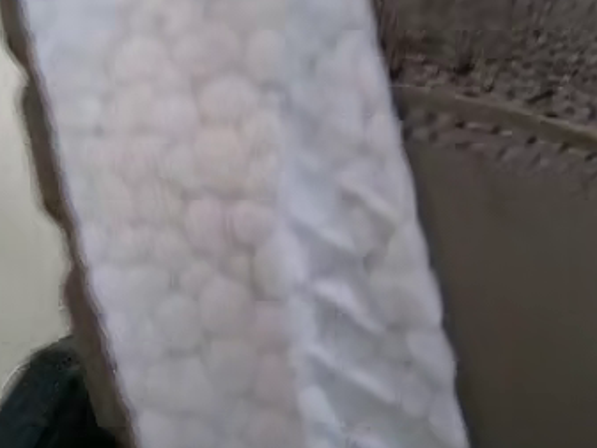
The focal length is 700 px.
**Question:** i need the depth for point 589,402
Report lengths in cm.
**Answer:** 6.0 centimeters

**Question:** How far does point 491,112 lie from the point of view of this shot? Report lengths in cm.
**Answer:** 6.2 centimeters

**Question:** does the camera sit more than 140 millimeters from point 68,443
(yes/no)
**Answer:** no

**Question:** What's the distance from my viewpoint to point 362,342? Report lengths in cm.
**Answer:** 5.8 centimeters

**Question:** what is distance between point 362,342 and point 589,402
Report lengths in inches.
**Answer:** 0.8 inches

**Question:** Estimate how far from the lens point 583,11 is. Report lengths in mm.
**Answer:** 64 millimeters

